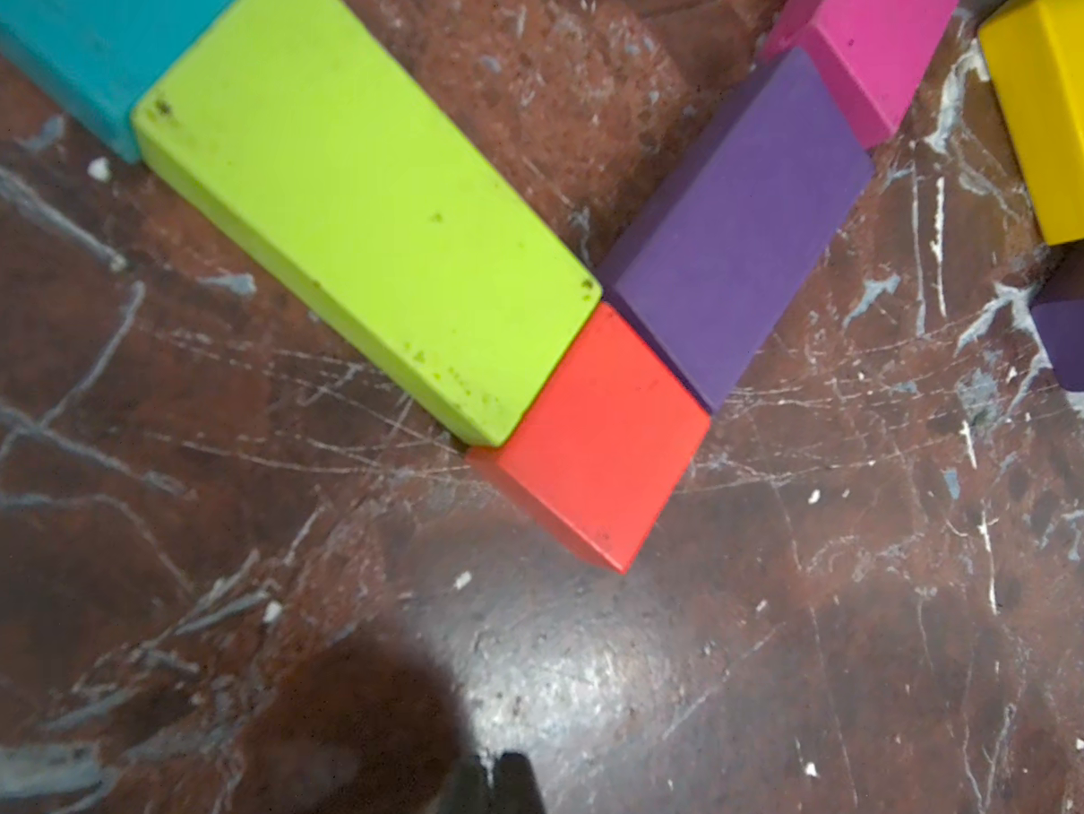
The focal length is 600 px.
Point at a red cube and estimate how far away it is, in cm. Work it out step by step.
Location: (606, 439)
Edges: (540, 521), (669, 372)
Size in pixels = √((669 − 540)² + (521 − 372)²) = 197 px
True size ≈ 3.2 cm
Depth = focal length × true size ÷ size in pixels = 600 × 3.2 ÷ 197 = 9.7 cm
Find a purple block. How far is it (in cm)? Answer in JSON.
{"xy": [744, 224], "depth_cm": 10.5}
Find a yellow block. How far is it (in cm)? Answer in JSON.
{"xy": [1067, 94], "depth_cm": 14.6}
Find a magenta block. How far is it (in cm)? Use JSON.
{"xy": [883, 0], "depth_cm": 11.8}
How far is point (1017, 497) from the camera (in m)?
0.17
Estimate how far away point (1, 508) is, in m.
0.08
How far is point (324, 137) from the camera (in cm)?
7.7
